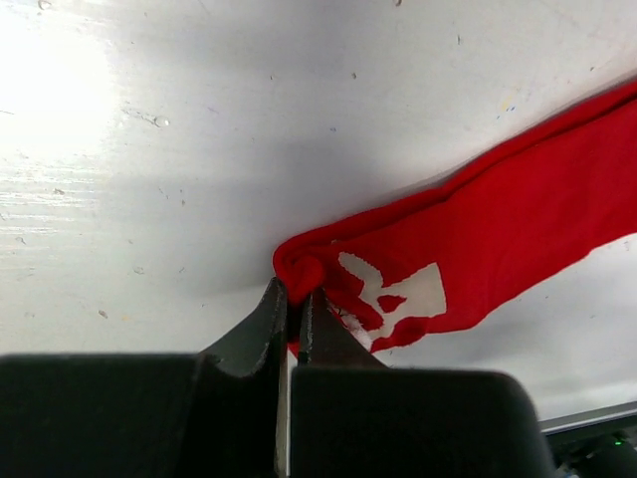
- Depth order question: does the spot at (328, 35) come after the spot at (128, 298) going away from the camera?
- no
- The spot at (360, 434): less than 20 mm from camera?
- no
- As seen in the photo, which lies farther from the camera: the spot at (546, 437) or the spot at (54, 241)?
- the spot at (546, 437)
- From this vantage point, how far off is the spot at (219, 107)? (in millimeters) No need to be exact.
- 112 mm
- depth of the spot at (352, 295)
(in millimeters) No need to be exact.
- 162 mm
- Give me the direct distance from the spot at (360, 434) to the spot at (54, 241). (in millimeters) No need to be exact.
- 125 mm
